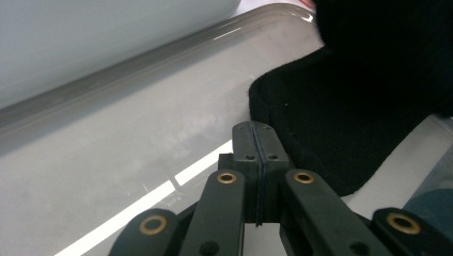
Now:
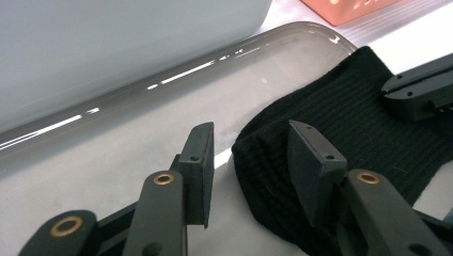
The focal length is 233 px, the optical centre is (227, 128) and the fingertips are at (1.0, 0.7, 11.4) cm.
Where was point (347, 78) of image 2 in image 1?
[324, 59]
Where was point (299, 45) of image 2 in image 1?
[276, 27]
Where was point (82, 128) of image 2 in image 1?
[50, 118]
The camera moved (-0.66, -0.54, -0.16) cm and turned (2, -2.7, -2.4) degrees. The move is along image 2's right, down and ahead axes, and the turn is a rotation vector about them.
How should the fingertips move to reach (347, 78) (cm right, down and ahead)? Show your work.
Match in image 1: (324, 59)
Lens distortion: small
With the camera's turn undone = (324, 59) rotated by (-2, 2.7, 2.4) degrees = (339, 71)
Disparity in x = 339 - 347 = -8 px, too small to triangulate
Estimated depth ≈ 14.3 cm
Right of the camera = (x - centre x) · depth / focal length = (347 - 227) · 14.3 / 233 = 7.4 cm
Down from the camera = (y - centre y) · depth / focal length = (78 - 128) · 14.3 / 233 = -3.1 cm
From the fingertips = (right, down, depth) - fingertips = (7.4, -3.1, 14.3) - (1.0, 0.7, 11.4) = (6.4, -3.8, 2.9) cm
Would closing now pinch that exact spot? no
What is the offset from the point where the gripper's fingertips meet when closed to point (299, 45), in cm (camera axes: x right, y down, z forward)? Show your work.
Match in image 1: (276, 27)
Lens distortion: small
With the camera's turn undone = (276, 27) rotated by (-2, 2.7, 2.4) degrees = (291, 38)
Disparity in x = 291 - 299 = -8 px, too small to triangulate
Estimated depth ≈ 18.9 cm
Right of the camera = (x - centre x) · depth / focal length = (299 - 227) · 18.9 / 233 = 5.8 cm
Down from the camera = (y - centre y) · depth / focal length = (45 - 128) · 18.9 / 233 = -6.7 cm
From the fingertips = (right, down, depth) - fingertips = (5.8, -6.7, 18.9) - (1.0, 0.7, 11.4) = (4.8, -7.4, 7.5) cm
Would closing now pinch that exact spot? no
